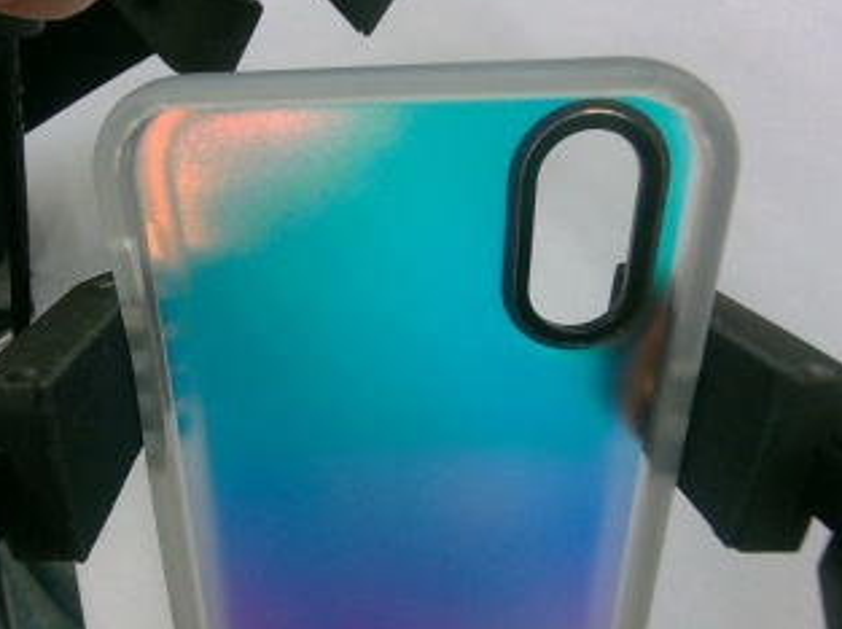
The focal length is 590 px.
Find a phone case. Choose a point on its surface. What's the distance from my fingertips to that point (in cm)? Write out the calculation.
Where the fingertips would meet: pixel (386, 345), depth ~ 11.2 cm
Phone case: pixel (410, 485), depth ~ 8.2 cm
Forward = object depth - fingertip depth = 8.2 - 11.2 = -3.0 cm
Right of the fingertips ~ 0.1 cm
Down from the fingertips ~ 1.8 cm
Straight-line distance = sqrt(forward**2 + right**2 + down**2) = sqrt((-3.0)**2 + 0.1**2 + 1.8**2) = 3.5 cm
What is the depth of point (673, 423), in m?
0.08
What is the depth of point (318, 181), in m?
0.07
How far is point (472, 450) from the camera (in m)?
0.08
